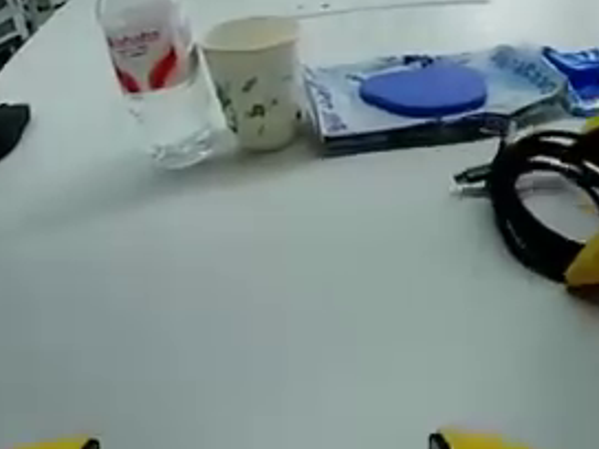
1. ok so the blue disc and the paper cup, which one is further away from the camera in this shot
I'd go with the blue disc.
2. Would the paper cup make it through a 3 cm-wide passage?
Nope.
